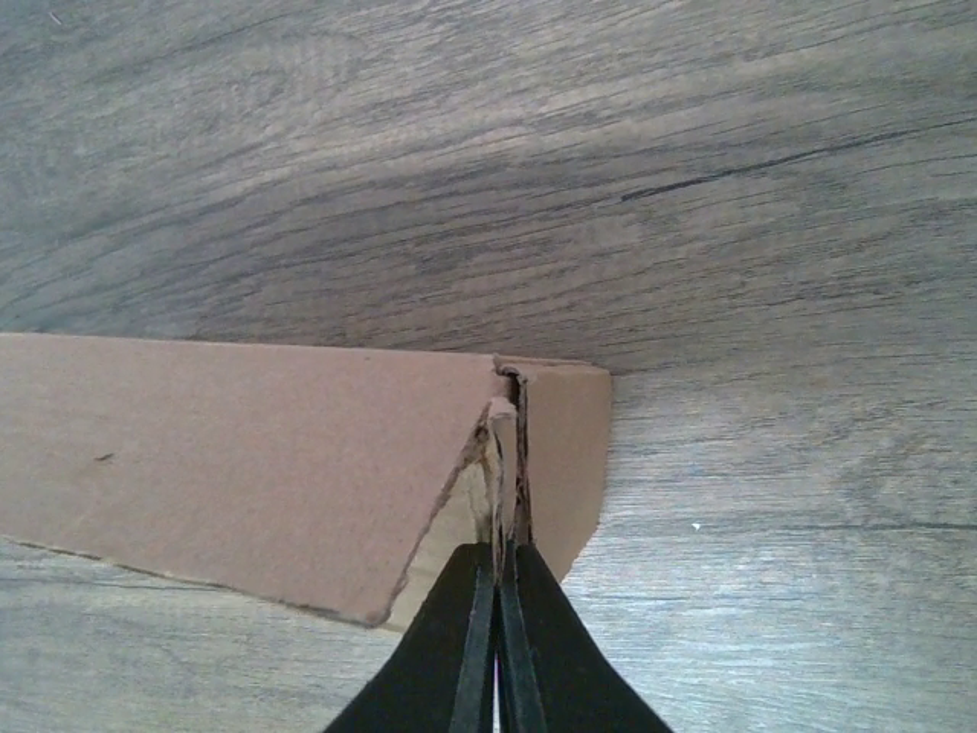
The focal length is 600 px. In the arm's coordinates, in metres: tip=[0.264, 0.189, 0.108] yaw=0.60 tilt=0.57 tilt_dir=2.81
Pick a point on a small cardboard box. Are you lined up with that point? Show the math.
Small cardboard box: at (310, 477)
Where the gripper would land: (600, 487)
Error right in the image ≈ -0.023 m
Error up in the image ≈ 0.017 m
Image right, in the arm's axes = (cos(yaw), sin(yaw)) = (cos(0.60), sin(0.60)) = (0.825, 0.565)
Image up, in the arm's axes = (-sin(yaw), cos(yaw)) = (-0.565, 0.825)
Move = error right × image right + error up × image up = -0.023 × (0.825, 0.565) + 0.017 × (-0.565, 0.825) = (-0.029, 0.001) m
Goal = tip + move = (0.264, 0.189) + (-0.029, 0.001) = (0.235, 0.190) m
Length of the move = √((-0.029)² + 0.001²) = 0.029 m
Lined up (within 0.02 m)? 0.029 ≥ 0.02, so no
